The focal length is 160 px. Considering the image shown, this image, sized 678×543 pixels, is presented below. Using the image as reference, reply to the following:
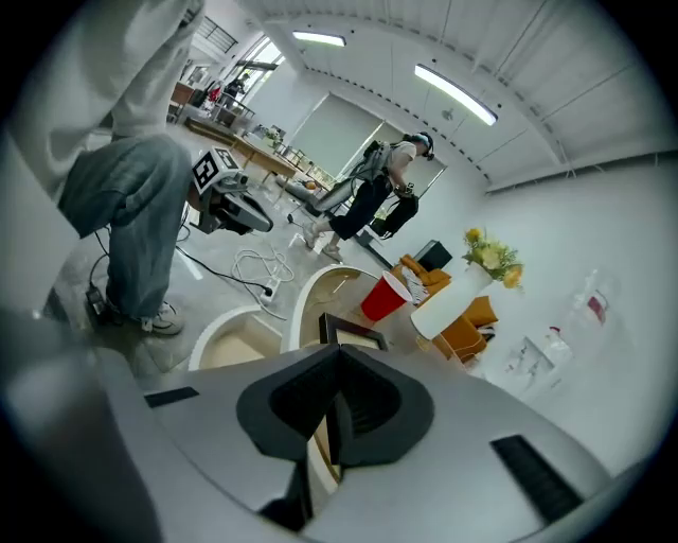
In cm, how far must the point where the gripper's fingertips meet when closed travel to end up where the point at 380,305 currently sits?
20.1

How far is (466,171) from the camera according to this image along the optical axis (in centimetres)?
258.9

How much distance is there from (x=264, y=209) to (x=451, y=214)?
346.8 centimetres

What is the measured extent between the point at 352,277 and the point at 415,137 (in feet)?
5.123

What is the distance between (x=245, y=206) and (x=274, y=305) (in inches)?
22.55

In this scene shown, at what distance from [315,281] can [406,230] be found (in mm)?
3457

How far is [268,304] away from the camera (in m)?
0.708

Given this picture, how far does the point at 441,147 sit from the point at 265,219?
13.104 feet

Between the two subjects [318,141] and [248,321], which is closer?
[248,321]

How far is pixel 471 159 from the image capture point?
238.1 cm

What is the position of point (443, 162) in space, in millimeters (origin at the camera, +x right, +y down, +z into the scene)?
(2206, -2228, 2780)

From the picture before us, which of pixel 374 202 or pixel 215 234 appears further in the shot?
pixel 374 202

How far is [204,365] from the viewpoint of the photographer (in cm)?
25.9

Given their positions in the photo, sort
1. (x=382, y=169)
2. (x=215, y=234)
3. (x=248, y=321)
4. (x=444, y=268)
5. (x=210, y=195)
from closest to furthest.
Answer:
(x=210, y=195), (x=248, y=321), (x=215, y=234), (x=382, y=169), (x=444, y=268)

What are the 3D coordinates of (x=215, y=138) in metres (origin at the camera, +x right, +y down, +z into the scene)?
(-2.819, -2.879, 2.500)

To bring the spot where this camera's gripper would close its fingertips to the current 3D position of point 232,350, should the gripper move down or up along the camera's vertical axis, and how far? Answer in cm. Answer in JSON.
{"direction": "down", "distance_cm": 18.4}

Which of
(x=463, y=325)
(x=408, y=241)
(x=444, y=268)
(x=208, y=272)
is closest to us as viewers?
(x=208, y=272)

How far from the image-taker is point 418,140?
3.765ft

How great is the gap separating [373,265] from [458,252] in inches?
58.71

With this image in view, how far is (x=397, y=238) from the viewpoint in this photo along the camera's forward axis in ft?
11.064

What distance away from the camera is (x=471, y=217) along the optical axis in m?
2.712

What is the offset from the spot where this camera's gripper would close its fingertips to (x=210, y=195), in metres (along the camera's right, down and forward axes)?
(-0.227, -0.180, 0.123)

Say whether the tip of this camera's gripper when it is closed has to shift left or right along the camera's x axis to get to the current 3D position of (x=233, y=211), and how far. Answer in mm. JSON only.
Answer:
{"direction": "left", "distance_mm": 190}

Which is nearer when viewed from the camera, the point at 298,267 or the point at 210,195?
the point at 210,195

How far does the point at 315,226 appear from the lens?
1.536 metres

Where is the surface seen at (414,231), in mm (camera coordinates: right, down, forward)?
(1585, -741, 3248)

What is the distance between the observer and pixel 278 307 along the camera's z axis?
74.1cm
